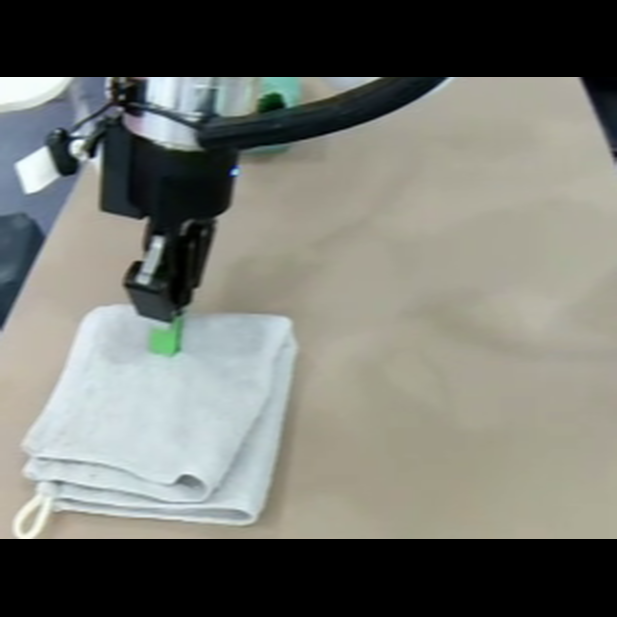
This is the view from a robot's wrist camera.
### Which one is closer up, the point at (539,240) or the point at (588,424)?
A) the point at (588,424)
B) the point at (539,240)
A) the point at (588,424)

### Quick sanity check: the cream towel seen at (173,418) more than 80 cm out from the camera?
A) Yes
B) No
B) No

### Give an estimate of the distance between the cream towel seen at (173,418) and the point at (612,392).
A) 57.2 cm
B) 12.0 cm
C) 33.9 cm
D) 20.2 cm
C) 33.9 cm

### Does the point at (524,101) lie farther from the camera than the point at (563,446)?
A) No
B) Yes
B) Yes

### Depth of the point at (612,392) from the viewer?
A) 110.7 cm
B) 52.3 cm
B) 52.3 cm

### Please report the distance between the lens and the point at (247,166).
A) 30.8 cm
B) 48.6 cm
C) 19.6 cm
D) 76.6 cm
D) 76.6 cm

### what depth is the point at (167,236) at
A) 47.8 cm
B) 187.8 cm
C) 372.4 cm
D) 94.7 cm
A) 47.8 cm

